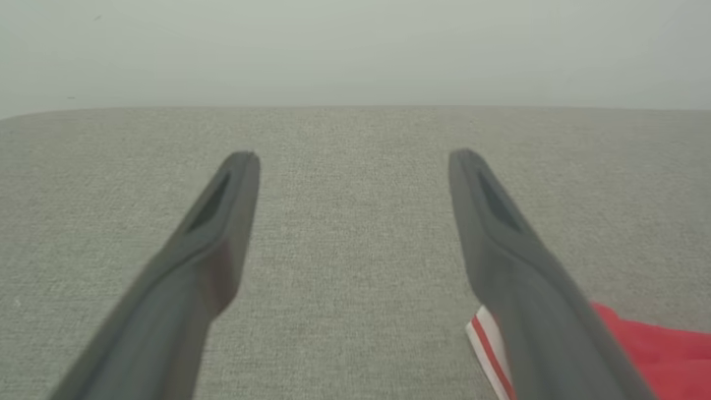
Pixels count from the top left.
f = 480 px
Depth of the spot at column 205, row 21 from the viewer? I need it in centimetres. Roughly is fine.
60 centimetres.

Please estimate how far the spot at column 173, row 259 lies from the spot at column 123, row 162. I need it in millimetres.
349 millimetres.

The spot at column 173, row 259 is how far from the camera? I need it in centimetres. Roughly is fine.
8 centimetres.

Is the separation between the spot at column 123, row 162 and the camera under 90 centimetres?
Yes.

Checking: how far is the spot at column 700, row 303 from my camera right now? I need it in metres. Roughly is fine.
0.27 metres.

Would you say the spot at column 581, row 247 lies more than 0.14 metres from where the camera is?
Yes.

